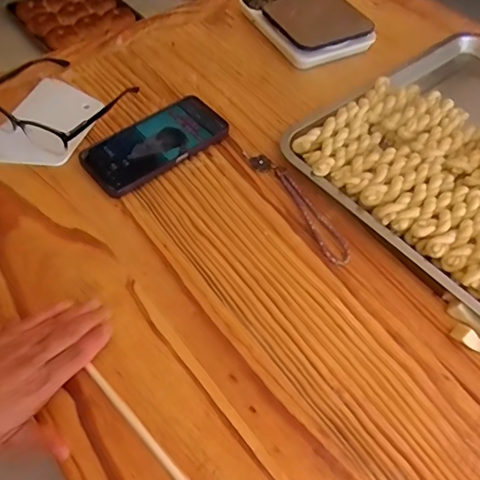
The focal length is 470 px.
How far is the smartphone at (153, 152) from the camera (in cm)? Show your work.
Edges: (93, 179), (215, 112)
True span parallel to the image plane: about 15.8 cm
Apparent span = sqrt((215 - 93)^2 + (179 - 112)^2) = 139 px
Depth = focal length * true span / apparent span = 470 * 15.8 / 139 = 53.4 cm
